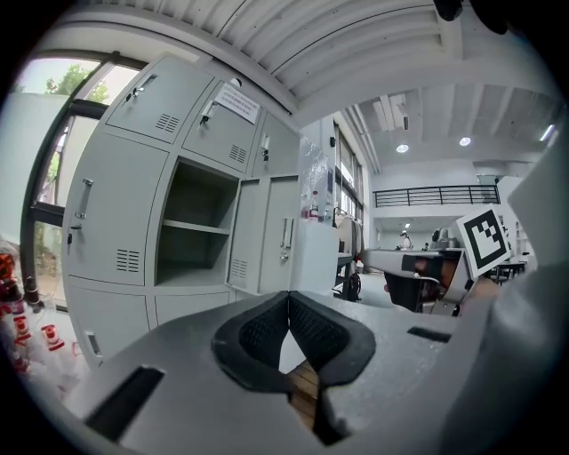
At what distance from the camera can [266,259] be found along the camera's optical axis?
42.5 cm

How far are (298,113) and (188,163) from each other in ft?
5.32

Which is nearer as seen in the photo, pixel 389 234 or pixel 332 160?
pixel 332 160

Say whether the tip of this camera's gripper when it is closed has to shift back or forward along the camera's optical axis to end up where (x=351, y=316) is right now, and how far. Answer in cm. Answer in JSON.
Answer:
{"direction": "back", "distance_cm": 5.0}

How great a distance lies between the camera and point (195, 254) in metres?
0.71

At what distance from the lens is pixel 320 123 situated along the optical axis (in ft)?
6.61

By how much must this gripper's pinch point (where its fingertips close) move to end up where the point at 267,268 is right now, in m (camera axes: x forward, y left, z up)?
(0.309, 0.066, -0.083)

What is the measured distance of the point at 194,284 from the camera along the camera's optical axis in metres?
0.40

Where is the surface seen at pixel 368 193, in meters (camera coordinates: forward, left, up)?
(5.162, -3.583, 1.431)

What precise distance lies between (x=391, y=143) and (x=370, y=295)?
6.15 m

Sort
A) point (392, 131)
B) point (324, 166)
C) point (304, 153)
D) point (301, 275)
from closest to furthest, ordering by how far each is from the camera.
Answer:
point (301, 275)
point (304, 153)
point (324, 166)
point (392, 131)

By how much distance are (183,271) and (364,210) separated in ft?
19.73

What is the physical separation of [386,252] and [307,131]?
2.11 meters

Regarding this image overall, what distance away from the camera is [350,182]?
3.87 meters

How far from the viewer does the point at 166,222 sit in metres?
0.36

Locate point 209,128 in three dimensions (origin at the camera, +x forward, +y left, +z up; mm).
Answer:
(405, 289, 375)

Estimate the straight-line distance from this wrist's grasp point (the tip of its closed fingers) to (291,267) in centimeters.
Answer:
28.3

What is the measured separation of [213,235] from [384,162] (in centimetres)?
793.2

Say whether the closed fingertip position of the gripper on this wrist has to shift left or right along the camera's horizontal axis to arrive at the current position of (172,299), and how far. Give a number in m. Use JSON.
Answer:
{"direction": "left", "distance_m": 0.368}

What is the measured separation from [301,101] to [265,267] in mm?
1986

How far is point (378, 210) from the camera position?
5.66 metres

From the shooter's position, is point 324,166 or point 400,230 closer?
point 324,166

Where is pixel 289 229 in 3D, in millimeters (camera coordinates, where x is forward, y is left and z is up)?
(409, -13, -10)

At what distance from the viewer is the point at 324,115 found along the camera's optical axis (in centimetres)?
132.6

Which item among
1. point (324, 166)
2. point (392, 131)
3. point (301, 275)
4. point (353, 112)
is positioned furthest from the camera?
point (392, 131)

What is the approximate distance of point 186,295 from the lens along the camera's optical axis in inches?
14.10

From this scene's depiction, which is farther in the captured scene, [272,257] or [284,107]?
[284,107]
